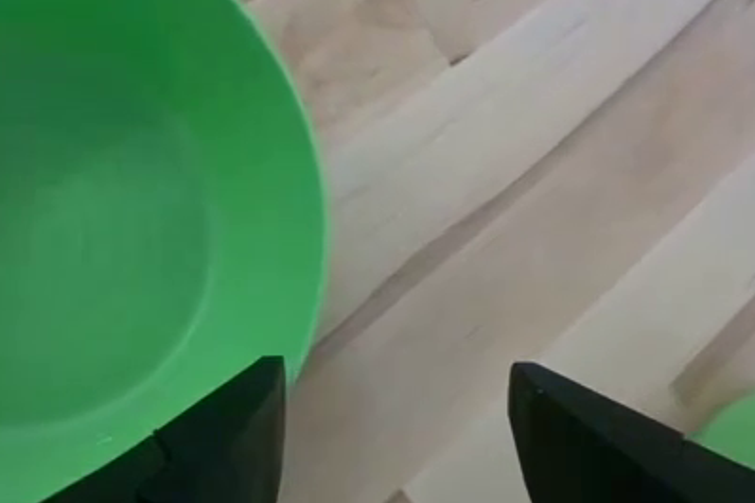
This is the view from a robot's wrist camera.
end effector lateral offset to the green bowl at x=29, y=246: 8.1 centimeters to the left
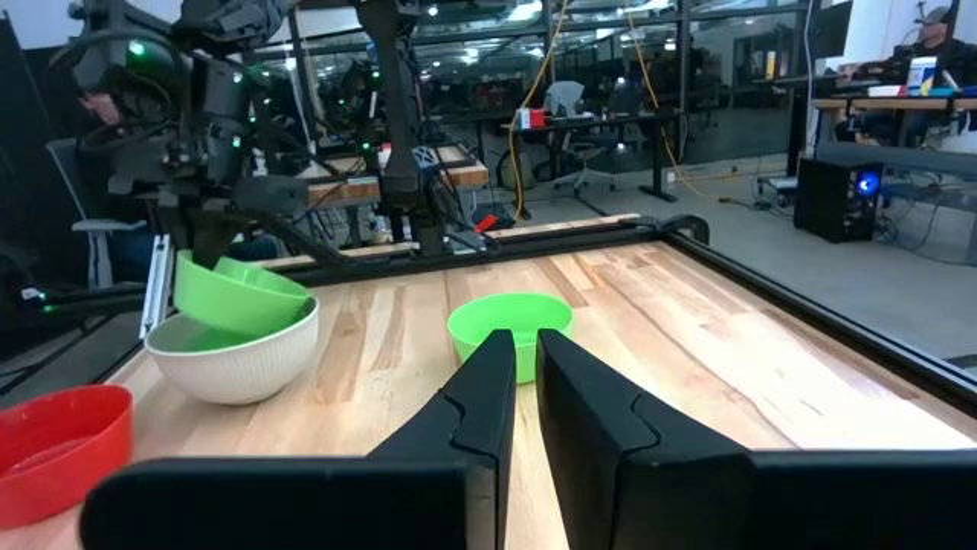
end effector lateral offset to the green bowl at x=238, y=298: 23.7 centimeters to the left
